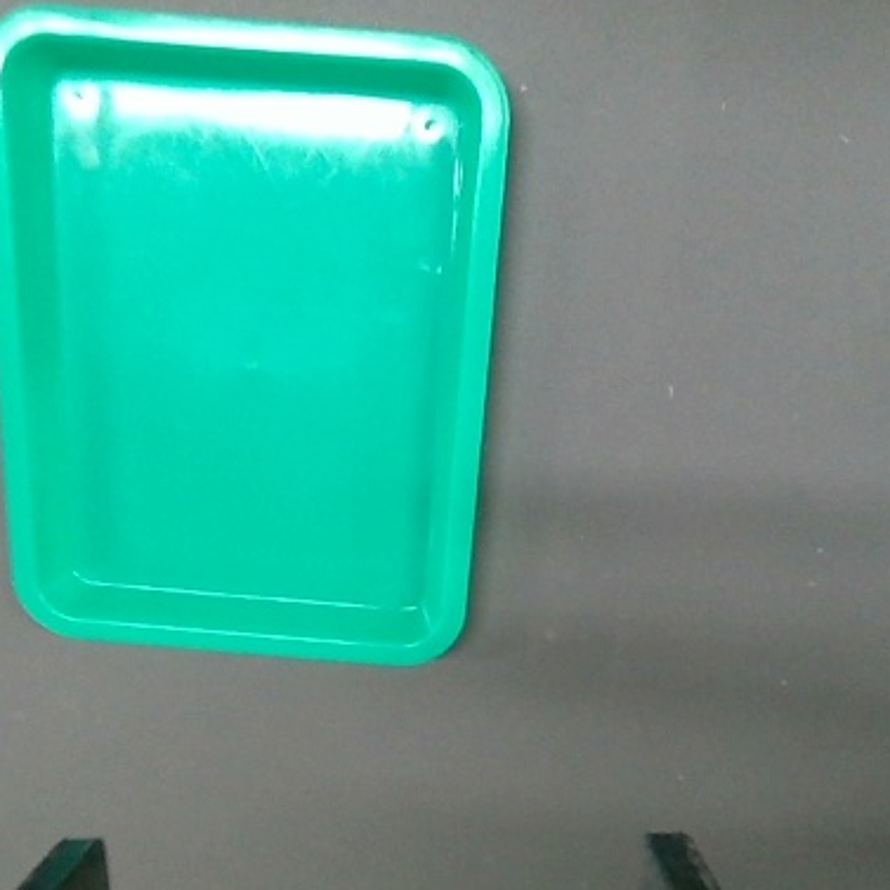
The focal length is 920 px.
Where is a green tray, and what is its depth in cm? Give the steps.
Position in the image: (244, 216)
Edge pixels: (201, 649), (249, 22)
Size in the image = √((249 − 201)² + (649 − 22)²) = 629 px
True size ≈ 33.1 cm
Depth = focal length × true size / size in the image = 920 × 33.1 / 629 = 48.4 cm
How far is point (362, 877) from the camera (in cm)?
61.9
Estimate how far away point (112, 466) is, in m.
0.53
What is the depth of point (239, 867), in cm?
62.0
